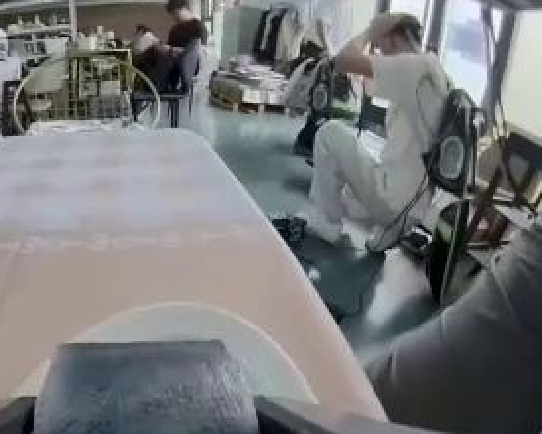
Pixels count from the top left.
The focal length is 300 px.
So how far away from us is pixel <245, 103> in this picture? about 12.6 ft
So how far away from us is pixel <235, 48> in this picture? about 14.6 ft
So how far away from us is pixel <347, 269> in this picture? about 4.6 ft
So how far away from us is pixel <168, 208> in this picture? about 0.7 ft
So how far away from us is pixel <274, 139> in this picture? about 10.0 ft
